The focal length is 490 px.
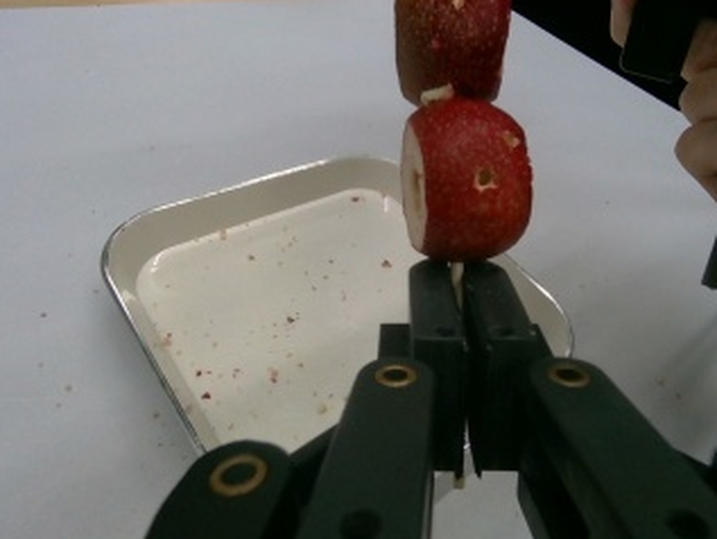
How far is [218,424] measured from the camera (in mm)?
169

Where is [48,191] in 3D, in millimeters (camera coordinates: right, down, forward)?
(-140, -35, 235)

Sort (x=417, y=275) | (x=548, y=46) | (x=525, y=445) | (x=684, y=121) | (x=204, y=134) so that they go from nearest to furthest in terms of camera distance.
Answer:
(x=525, y=445)
(x=417, y=275)
(x=204, y=134)
(x=684, y=121)
(x=548, y=46)

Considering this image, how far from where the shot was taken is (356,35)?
1.342 feet

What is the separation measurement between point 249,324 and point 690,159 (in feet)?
0.533

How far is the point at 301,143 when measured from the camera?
29.2cm

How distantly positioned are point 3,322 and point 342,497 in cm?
18.6

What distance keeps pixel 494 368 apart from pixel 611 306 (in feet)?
0.646

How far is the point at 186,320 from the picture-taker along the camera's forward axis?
0.195 m

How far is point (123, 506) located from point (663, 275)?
10.78 inches

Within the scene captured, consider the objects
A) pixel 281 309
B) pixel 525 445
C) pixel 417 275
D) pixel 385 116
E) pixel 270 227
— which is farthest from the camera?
pixel 385 116

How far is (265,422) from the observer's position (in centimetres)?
17.1

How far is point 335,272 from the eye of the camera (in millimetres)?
223

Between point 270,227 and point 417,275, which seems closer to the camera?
point 417,275

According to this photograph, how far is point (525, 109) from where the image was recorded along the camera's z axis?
37.3 cm

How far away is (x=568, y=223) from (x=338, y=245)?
144 mm

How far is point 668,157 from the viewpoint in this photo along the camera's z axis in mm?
357

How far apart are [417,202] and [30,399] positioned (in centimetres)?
15.1

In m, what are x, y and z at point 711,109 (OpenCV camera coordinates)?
(0.100, -0.046, 0.130)

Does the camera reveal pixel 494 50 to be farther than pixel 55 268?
No

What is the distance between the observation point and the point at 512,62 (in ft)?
1.409

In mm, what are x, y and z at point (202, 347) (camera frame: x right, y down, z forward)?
(-57, 29, 188)

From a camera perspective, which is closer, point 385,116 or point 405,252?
point 405,252
